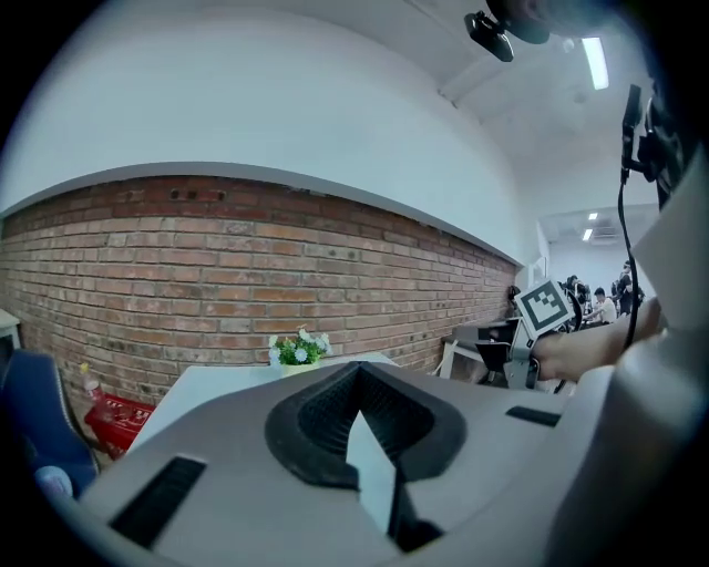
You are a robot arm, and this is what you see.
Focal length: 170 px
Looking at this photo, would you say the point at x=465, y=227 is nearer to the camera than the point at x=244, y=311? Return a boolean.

false

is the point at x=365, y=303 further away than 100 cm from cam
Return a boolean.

false

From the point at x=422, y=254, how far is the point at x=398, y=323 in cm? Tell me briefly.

Somewhere around 40.6 cm.

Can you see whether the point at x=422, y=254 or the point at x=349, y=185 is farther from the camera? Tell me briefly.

The point at x=422, y=254, I'd say.

